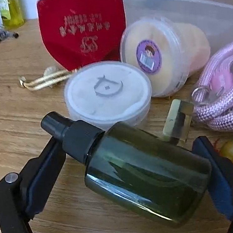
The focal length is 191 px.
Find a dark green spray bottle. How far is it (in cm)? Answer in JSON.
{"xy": [145, 167], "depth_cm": 7.5}
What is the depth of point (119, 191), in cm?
7.4
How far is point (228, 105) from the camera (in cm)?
12.4
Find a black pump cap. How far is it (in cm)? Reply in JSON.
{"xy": [71, 133], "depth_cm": 9.2}
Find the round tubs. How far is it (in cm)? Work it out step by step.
Pixel: (108, 92)
Opposite edges: (64, 101), (151, 89)
Size in pixels = sqrt((151 - 64)**2 + (101 - 89)**2) = 88 px
Actual size ~ 6.2 cm
Distance = focal length * actual size / size in pixels = 191 * 6.2 / 88 = 13.5 cm
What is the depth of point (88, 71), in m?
0.149
